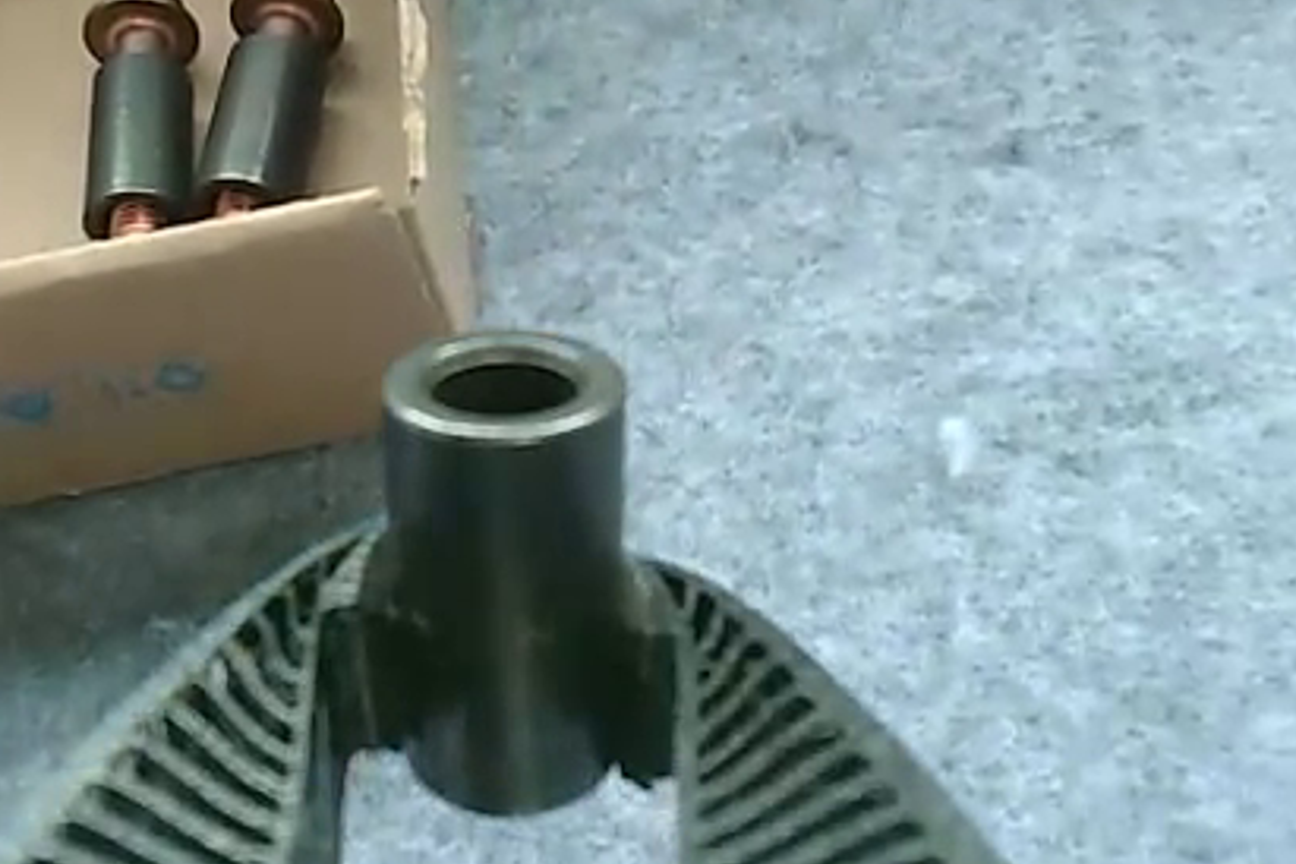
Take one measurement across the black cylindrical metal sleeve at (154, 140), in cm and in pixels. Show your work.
Actual size ≈ 1.7 cm
Edge pixels: (89, 140), (190, 140)
Size in pixels = 190 - 89 = 101 px
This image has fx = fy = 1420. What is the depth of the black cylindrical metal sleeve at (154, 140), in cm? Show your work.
Depth = focal length * actual size / size in pixels = 1420 * 1.7 / 101 = 23.9 cm
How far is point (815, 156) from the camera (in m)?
0.239
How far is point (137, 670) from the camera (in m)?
0.205
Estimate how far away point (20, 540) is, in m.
0.221
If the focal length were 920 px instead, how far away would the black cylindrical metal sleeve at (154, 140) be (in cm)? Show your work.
Depth = focal length * actual size / size in pixels = 920 * 1.7 / 101 = 15.5 cm
